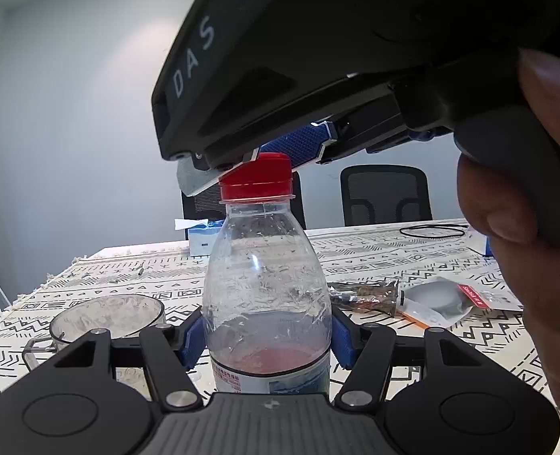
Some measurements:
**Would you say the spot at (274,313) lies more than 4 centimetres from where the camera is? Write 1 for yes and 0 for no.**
1

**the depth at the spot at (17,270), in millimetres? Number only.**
1523

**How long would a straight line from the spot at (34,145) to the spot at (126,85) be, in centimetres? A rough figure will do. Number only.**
84

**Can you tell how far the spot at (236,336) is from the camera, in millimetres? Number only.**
107

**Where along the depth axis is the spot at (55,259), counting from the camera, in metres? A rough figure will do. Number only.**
1.68

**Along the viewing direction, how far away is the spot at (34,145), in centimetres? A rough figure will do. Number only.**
156

